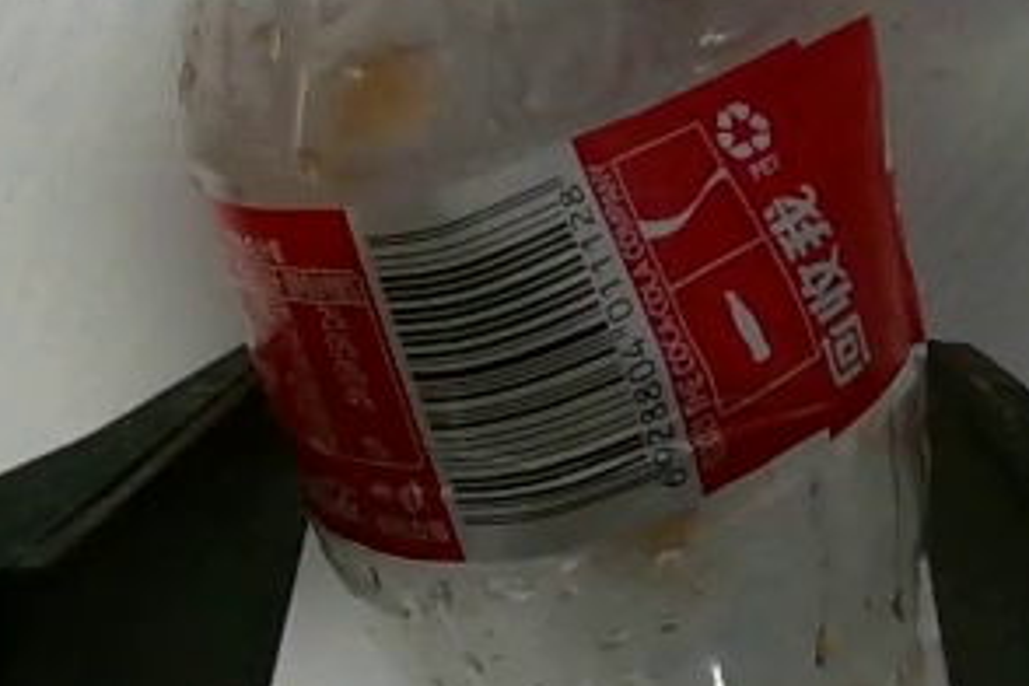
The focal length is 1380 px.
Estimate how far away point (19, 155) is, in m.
0.149
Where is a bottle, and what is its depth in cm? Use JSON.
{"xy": [530, 82], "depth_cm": 10.4}
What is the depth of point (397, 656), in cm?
13.2
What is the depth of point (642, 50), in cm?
10.6
